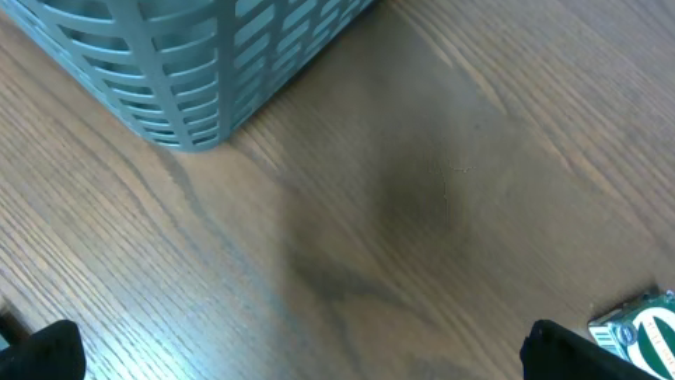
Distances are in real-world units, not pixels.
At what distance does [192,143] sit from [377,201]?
0.483ft

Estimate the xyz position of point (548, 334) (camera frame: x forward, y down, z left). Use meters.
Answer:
(0.091, 0.028, -0.040)

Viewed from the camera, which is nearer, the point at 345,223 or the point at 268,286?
the point at 268,286

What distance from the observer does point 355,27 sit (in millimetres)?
399

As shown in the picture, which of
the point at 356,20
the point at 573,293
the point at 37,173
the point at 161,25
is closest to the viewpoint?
the point at 161,25

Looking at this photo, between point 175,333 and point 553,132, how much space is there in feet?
1.14

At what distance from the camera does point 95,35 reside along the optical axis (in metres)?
0.17

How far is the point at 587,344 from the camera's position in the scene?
8.4 centimetres

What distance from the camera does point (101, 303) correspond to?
30.3 cm

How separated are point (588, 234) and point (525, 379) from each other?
1.092 feet

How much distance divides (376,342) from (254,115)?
0.20m

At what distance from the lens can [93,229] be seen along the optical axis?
314mm

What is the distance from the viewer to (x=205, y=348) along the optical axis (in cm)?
30.8

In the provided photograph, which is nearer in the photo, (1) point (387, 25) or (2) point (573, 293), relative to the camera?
(2) point (573, 293)

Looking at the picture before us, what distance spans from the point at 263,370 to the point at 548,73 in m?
0.35

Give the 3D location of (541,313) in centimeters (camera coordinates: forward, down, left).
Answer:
(36.2, 9.5, -15.5)

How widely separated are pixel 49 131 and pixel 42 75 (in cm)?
4.8

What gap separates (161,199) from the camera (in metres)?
0.33

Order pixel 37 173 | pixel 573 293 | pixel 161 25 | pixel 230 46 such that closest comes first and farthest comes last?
pixel 161 25 < pixel 230 46 < pixel 37 173 < pixel 573 293

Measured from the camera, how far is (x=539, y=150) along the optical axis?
40.1 centimetres

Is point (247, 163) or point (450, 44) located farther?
point (450, 44)

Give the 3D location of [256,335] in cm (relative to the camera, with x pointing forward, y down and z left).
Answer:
(31.8, 10.3, 5.7)

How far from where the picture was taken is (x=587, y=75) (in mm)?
431
